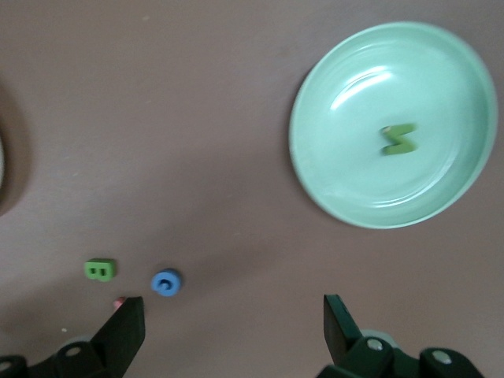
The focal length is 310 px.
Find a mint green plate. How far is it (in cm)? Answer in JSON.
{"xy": [398, 72], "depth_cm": 30.5}
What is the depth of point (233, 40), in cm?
30.7
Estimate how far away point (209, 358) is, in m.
0.387
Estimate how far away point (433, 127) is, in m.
0.316
